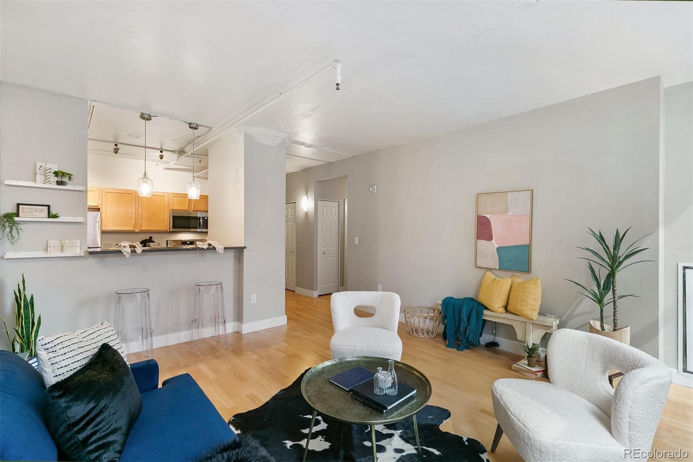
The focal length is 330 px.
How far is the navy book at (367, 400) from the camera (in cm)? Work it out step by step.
Edge pixels: (351, 389), (388, 410)
Real size ≈ 23.2 cm
Size in the image = √((388 − 351)² + (410 − 389)²) = 43 px
Distance = focal length × real size ÷ size in the image = 330 × 23.2 ÷ 43 = 178.0 cm
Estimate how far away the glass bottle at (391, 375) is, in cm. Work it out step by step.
Edge pixels: (392, 359), (391, 395)
Real size ≈ 20.8 cm
Size in the image = √((392 − 391)² + (395 − 359)²) = 36 px
Distance = focal length × real size ÷ size in the image = 330 × 20.8 ÷ 36 = 190.7 cm
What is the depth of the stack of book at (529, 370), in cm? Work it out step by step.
Edge pixels: (512, 364), (543, 375)
Real size ≈ 31.7 cm
Size in the image = √((543 − 512)² + (375 − 364)²) = 33 px
Distance = focal length × real size ÷ size in the image = 330 × 31.7 ÷ 33 = 317.0 cm
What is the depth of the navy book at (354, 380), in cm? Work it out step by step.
Edge pixels: (329, 380), (374, 372)
Real size ≈ 29.3 cm
Size in the image = √((374 − 329)² + (380 − 372)²) = 46 px
Distance = focal length × real size ÷ size in the image = 330 × 29.3 ÷ 46 = 210.2 cm
